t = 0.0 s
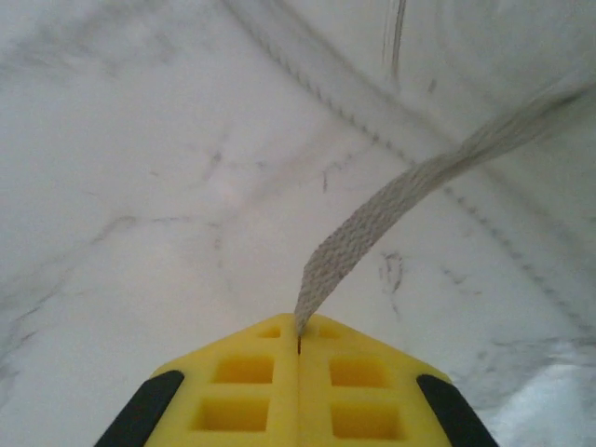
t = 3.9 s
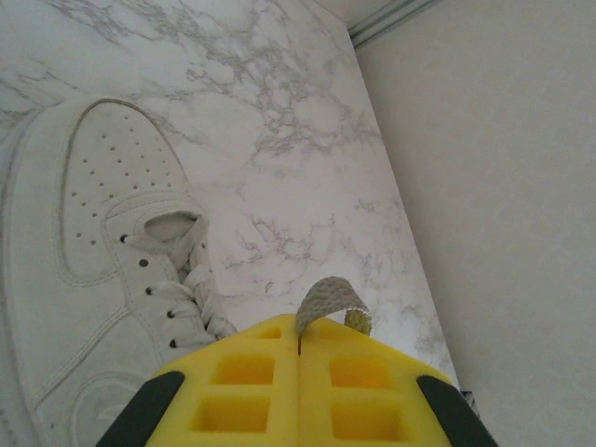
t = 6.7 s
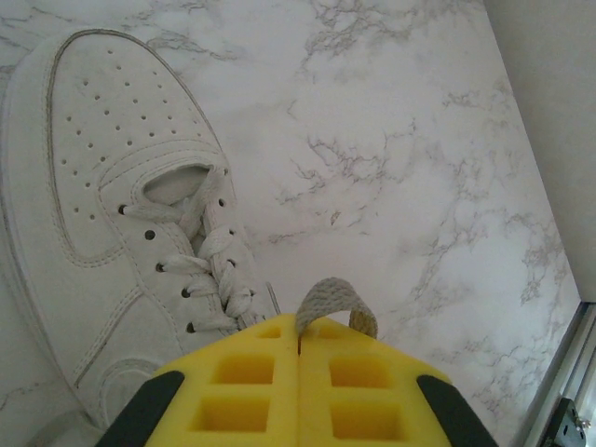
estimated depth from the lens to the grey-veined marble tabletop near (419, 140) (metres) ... 0.37
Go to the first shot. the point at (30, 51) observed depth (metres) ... 0.14
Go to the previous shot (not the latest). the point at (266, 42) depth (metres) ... 0.43
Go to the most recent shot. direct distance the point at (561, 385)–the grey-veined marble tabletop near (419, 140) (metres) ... 0.39
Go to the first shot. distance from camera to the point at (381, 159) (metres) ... 0.12
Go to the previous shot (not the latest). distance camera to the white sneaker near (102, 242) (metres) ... 0.16
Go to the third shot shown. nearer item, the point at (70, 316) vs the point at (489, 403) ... point at (70, 316)
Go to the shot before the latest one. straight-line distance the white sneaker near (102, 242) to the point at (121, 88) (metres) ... 0.14
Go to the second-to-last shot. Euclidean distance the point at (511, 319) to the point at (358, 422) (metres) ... 0.71
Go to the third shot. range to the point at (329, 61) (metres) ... 0.30
